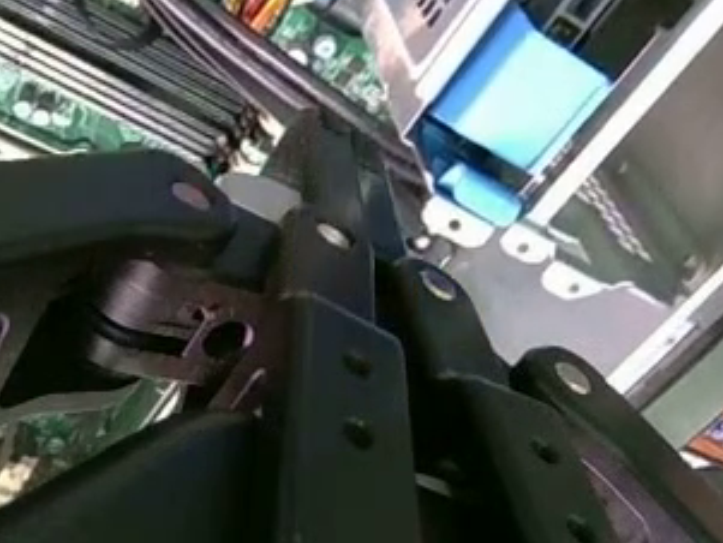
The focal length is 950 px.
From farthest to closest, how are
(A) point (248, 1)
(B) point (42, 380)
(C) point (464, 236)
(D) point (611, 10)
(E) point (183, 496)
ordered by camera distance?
(A) point (248, 1) → (C) point (464, 236) → (D) point (611, 10) → (B) point (42, 380) → (E) point (183, 496)

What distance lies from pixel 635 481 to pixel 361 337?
0.038 m

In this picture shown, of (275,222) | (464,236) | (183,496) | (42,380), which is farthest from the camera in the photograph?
(464,236)

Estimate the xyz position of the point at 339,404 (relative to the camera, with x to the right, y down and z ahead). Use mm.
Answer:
(-2, 12, 88)

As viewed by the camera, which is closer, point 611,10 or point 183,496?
point 183,496

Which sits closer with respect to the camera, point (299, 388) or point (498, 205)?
point (299, 388)

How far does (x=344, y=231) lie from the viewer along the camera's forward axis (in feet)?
0.422

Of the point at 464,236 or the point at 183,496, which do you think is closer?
the point at 183,496

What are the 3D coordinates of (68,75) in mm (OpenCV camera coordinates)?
(-104, -70, 327)

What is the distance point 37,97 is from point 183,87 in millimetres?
54

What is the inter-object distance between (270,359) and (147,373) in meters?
0.022

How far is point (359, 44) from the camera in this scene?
34.2cm

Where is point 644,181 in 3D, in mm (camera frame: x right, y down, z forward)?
(86, -28, 299)

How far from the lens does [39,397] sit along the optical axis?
104 millimetres

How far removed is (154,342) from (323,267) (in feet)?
0.072

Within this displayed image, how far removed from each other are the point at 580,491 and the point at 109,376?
0.172ft

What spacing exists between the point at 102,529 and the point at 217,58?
0.706 feet

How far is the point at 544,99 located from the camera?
203mm

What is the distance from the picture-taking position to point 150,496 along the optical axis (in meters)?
0.076

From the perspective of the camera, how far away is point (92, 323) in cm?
10.7

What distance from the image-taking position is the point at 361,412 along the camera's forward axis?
0.089 m

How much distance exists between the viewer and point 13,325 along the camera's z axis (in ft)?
0.319

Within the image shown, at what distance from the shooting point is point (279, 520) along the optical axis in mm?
72
